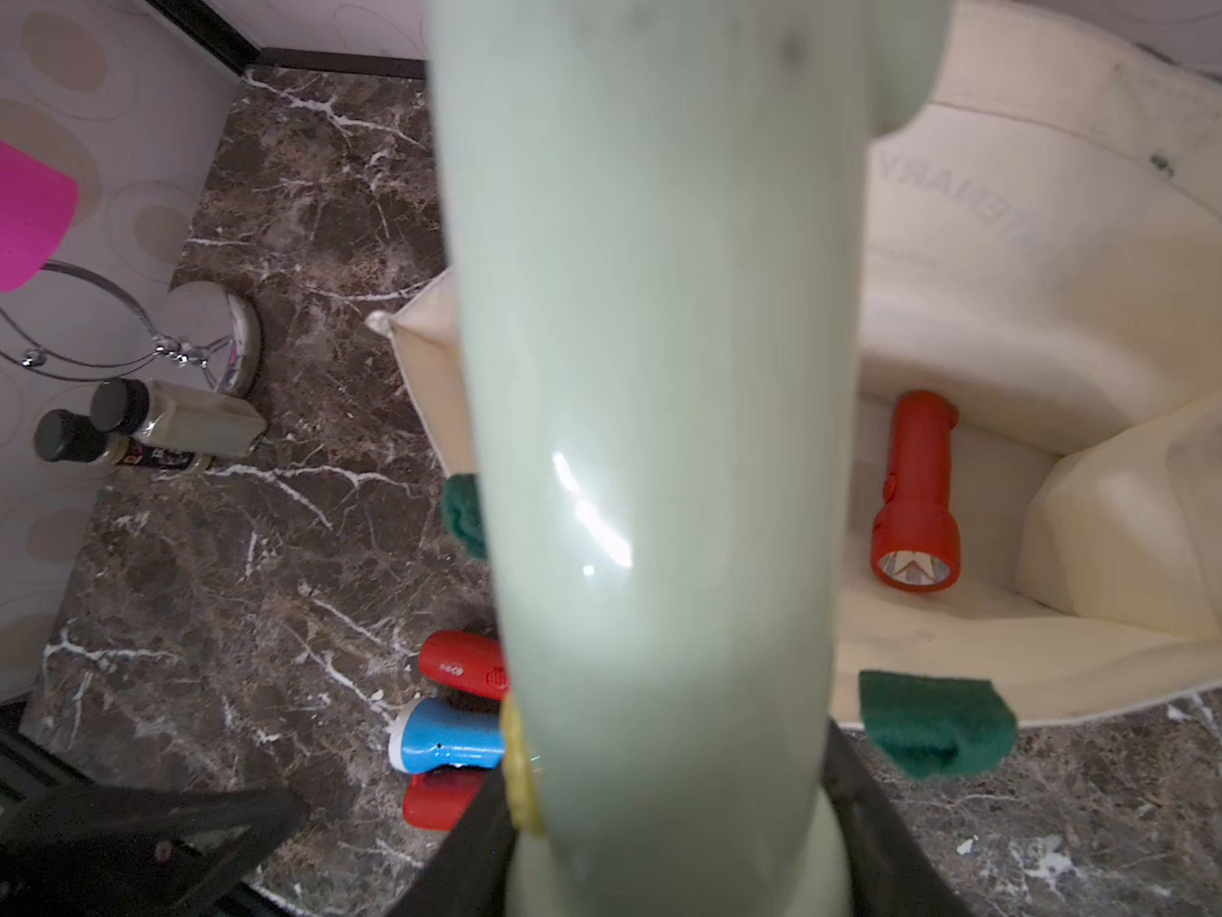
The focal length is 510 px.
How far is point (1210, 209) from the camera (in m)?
0.16
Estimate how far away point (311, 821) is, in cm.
43.2
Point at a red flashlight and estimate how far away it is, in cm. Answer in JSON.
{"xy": [913, 533], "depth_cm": 27.6}
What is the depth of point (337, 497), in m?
0.47
